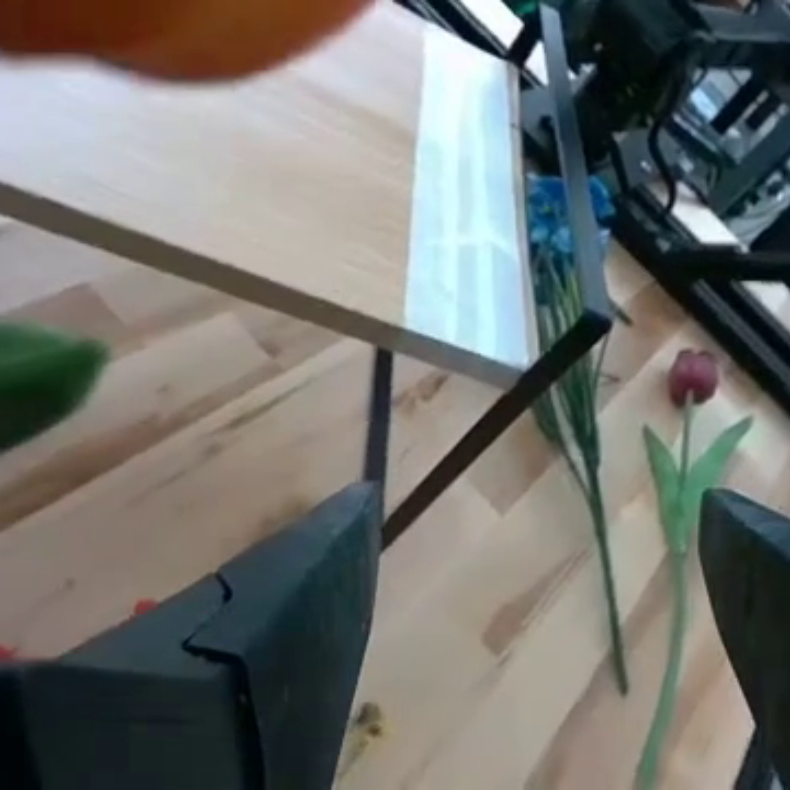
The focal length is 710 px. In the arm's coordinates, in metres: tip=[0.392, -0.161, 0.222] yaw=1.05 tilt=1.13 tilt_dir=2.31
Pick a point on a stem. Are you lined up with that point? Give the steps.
Stem: pixel (652, 747)
Where the gripper would land if lowered vertically: (182, 785)
Offset right in the image ≈ 0.219 m
Offset up in the image ≈ 0.038 m
Image right, in the arm's axes = (cos(yaw), sin(yaw)) = (cos(1.05), sin(1.05)) = (0.498, 0.867)
Image up, in the arm's axes = (-sin(yaw), cos(yaw)) = (-0.867, 0.498)
Move = offset right × image right + offset up × image up = 0.219 × (0.498, 0.867) + 0.038 × (-0.867, 0.498) = (0.076, 0.209) m
New position = tip + move = (0.392, -0.161) + (0.076, 0.209) = (0.468, 0.048) m
Distance to move = √(0.076² + 0.209²) = 0.222 m
Lined up (within 0.02 m)? 0.222 ≥ 0.02, so no
